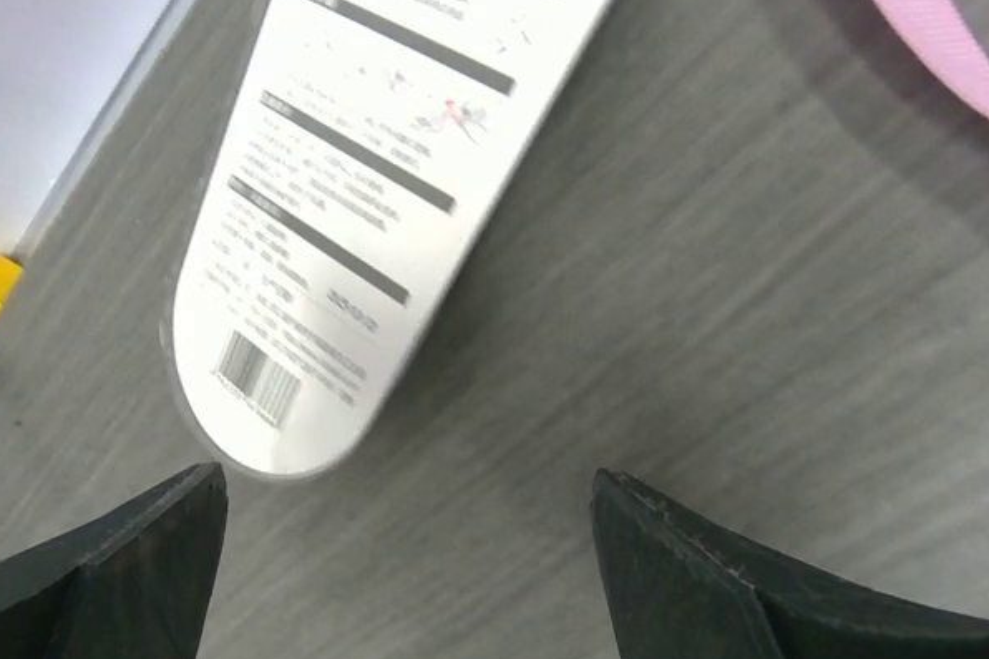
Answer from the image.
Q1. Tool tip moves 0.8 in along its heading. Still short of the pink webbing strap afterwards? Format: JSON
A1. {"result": true}

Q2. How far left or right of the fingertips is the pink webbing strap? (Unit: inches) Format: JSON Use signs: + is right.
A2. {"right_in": 3.5}

